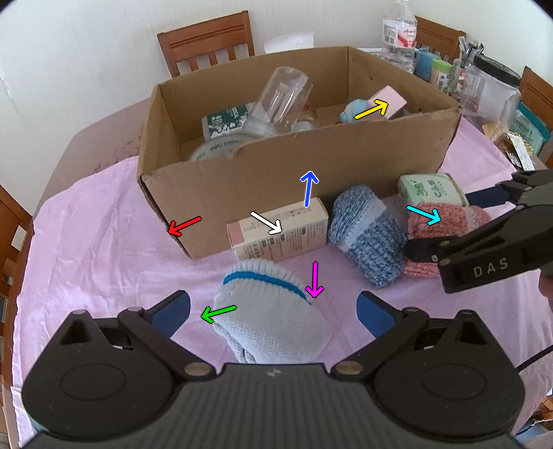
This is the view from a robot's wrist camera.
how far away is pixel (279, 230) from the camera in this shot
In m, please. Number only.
0.197
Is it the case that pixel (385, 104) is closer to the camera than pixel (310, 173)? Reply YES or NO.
NO.
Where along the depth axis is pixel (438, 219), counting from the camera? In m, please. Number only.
0.172
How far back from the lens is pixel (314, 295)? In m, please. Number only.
0.204
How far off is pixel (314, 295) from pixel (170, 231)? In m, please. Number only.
0.127
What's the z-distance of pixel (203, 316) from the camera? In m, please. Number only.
0.201
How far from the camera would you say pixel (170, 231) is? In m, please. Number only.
0.195
